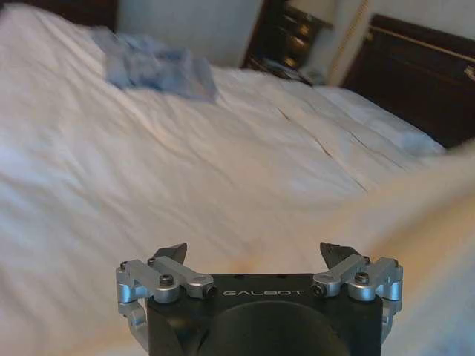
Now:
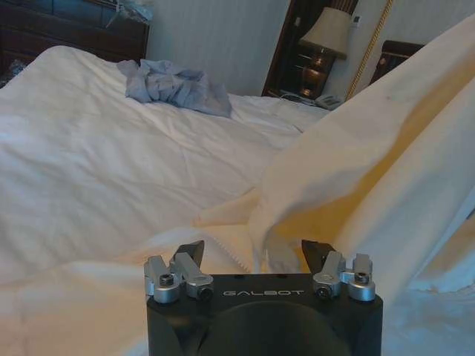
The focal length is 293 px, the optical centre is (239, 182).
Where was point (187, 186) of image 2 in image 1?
[179, 202]
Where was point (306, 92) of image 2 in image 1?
[289, 61]
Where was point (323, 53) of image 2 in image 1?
[309, 21]
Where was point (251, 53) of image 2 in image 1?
[233, 12]
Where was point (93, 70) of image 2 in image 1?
[64, 42]
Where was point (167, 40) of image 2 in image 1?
out of view
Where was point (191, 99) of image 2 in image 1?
[175, 84]
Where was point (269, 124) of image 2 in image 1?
[254, 109]
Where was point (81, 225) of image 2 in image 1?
[79, 264]
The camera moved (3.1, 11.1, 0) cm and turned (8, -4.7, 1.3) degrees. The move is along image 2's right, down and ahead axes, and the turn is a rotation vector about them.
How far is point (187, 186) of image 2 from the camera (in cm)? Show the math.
Same point in image 1: (179, 202)
Lens distortion: small
With the camera's turn undone = (179, 202) rotated by (-8, 4.7, -1.3) degrees = (204, 244)
Parallax in y = 244 - 186 = 58 px
Pixels from centre = 244 - 182 = 62 px
Depth = (focal length * move down - pixels from centre * move ahead) / parallax = (293 * 11.1 - 62 * 0) / 58 = (3252.3 - 0) / 58 = 3252.3 / 58 = 56.1 cm
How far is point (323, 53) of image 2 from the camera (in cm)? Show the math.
Same point in image 1: (309, 21)
Lens distortion: small
With the camera's turn undone = (309, 21) rotated by (-8, 4.7, -1.3) degrees = (327, 66)
Parallax in y = 66 - 53 = 13 px
Pixels from centre = 66 - 182 = -116 px
Depth = (focal length * move down - pixels from centre * move ahead) / parallax = (293 * 11.1 - (-116) * 0) / 13 = (3252.3 - 0) / 13 = 3252.3 / 13 = 250.2 cm
